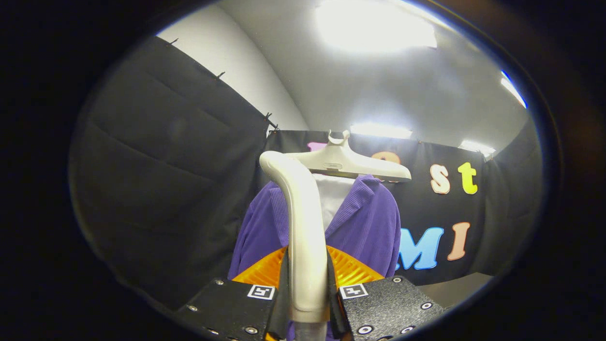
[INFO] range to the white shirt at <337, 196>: 34 centimeters
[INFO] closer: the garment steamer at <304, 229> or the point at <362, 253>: the garment steamer at <304, 229>
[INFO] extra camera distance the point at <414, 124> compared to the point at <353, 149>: 156 centimeters
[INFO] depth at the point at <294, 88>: 267 centimeters
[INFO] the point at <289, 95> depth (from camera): 287 centimeters
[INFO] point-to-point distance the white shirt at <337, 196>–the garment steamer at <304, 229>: 23 centimeters
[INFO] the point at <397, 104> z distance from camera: 228 centimeters
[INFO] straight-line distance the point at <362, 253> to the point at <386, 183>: 72 centimeters
